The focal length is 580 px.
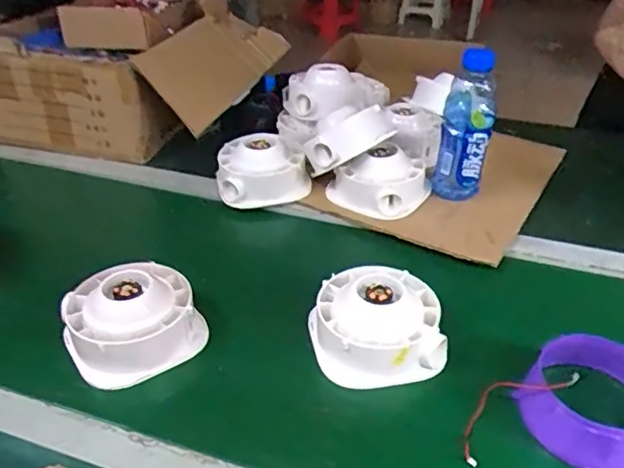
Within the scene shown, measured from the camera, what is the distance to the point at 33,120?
1120 millimetres

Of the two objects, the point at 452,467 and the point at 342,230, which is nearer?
the point at 452,467

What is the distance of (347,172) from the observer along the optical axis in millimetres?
804

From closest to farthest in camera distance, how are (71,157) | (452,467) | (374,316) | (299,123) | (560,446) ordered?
(560,446) → (374,316) → (452,467) → (299,123) → (71,157)

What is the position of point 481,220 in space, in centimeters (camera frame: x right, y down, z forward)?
(21.6, -1.8, 73.8)

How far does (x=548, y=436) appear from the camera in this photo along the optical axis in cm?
50.0

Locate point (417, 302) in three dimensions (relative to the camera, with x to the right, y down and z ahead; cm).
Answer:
(10.8, 7.1, 59.4)

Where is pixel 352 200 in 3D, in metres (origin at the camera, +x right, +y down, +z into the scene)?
(0.056, -0.046, 0.794)

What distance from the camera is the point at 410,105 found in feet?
3.142

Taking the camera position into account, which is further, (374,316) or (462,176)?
(462,176)

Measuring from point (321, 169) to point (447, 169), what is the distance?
0.577 feet

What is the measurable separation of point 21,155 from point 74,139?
0.191m

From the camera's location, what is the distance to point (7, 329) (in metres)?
0.763

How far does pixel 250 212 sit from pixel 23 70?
1.960ft

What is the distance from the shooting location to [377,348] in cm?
55.7

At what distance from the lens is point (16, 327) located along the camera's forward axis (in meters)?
0.762

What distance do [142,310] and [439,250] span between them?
36.3 cm

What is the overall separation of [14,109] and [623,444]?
1.153m

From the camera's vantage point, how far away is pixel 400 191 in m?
0.815

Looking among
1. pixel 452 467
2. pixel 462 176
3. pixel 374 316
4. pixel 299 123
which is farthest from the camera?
pixel 299 123

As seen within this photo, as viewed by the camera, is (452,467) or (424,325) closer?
(424,325)

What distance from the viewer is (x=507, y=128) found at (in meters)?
1.126

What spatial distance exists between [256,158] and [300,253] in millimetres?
157
